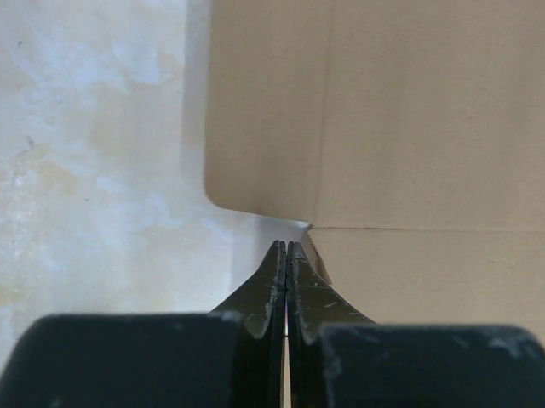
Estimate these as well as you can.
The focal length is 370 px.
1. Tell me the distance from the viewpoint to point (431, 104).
Around 7.3 inches.
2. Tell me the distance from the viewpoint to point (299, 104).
Around 6.7 inches.
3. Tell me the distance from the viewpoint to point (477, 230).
Around 8.1 inches.
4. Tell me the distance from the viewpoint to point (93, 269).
Around 6.5 inches.
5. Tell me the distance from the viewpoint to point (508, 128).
Around 7.8 inches.
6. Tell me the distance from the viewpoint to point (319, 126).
Around 6.9 inches.
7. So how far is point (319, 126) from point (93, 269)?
Around 4.8 inches.
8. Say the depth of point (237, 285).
Around 7.2 inches.
